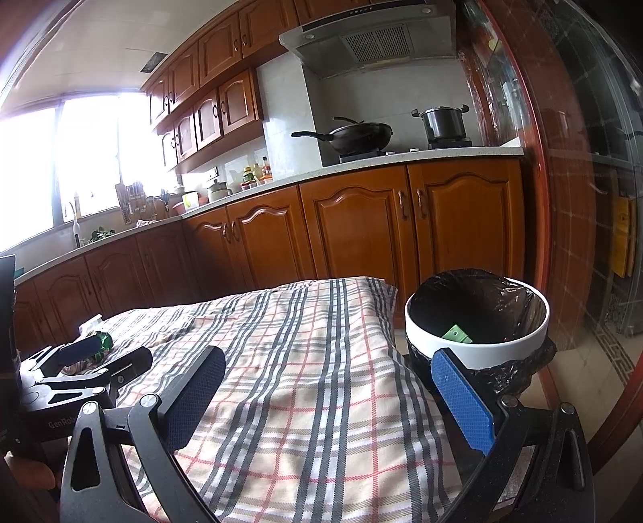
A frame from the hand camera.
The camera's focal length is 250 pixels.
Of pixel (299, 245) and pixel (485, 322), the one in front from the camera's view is pixel (485, 322).
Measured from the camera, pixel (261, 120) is one thousand two hundred seventy-five millimetres away.
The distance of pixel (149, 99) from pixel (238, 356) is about two thousand five hundred nineteen millimetres.
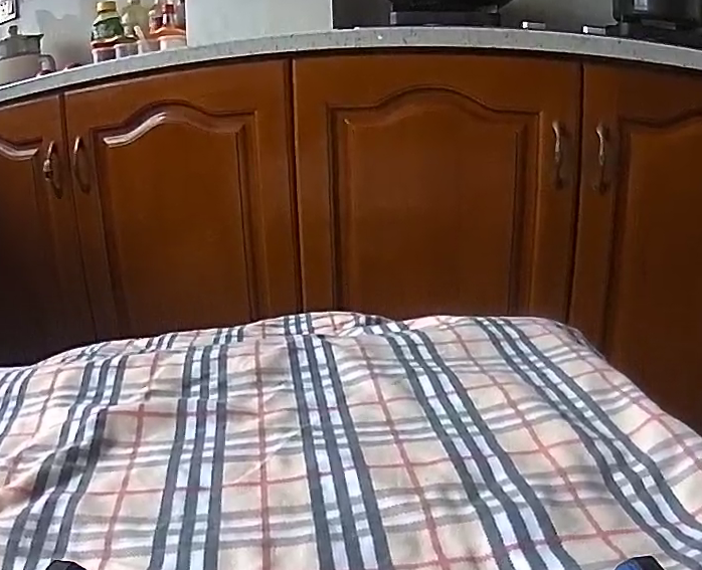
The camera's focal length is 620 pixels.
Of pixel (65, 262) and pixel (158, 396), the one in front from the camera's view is pixel (158, 396).
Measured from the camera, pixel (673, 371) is nine hundred ninety-four millimetres away.
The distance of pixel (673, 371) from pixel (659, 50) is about five hundred fifty millimetres.
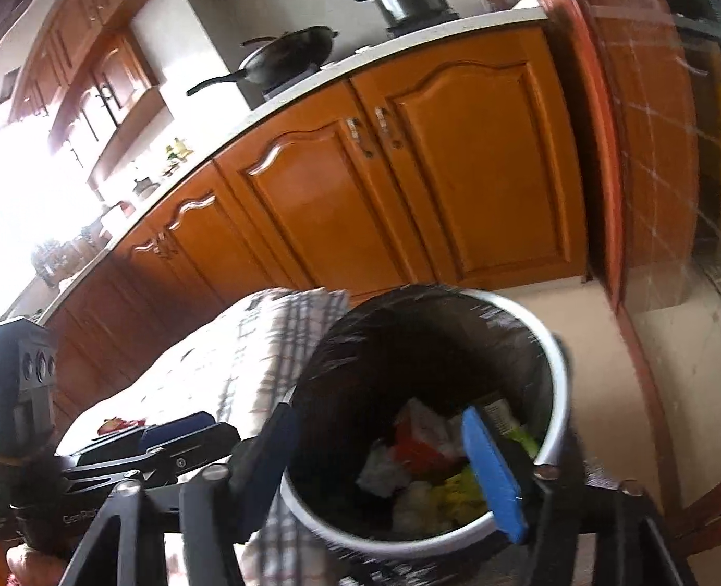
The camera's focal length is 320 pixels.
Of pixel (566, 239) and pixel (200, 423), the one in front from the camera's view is pixel (200, 423).
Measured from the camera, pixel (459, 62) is five hundred forty-four millimetres away.
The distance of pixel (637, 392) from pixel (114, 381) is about one thousand nine hundred twelve millimetres.
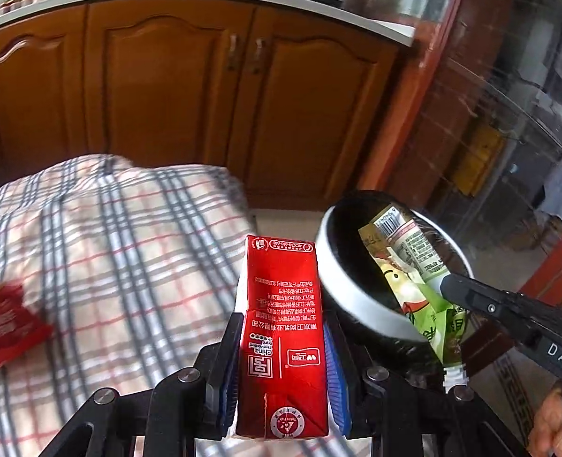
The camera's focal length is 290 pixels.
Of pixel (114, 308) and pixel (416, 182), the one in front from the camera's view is pixel (114, 308).
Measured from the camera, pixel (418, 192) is eight hundred five millimetres away.
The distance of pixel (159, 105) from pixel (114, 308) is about seven hundred two millimetres.
